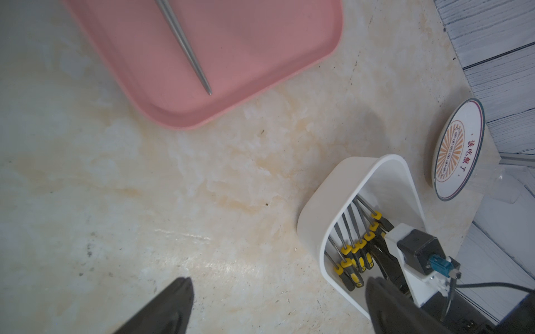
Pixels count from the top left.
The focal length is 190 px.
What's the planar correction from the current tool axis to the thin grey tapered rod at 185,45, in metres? left: 0.068, then up: 0.106
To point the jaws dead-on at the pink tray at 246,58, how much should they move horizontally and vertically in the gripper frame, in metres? left: 0.023, then up: 0.100
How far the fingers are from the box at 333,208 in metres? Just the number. 0.116
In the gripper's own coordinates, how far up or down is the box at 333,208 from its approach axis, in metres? down: 0.028
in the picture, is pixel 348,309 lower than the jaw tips yes
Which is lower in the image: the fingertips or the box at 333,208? the fingertips
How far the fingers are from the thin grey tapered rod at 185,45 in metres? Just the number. 0.169
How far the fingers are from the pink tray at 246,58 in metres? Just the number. 0.173
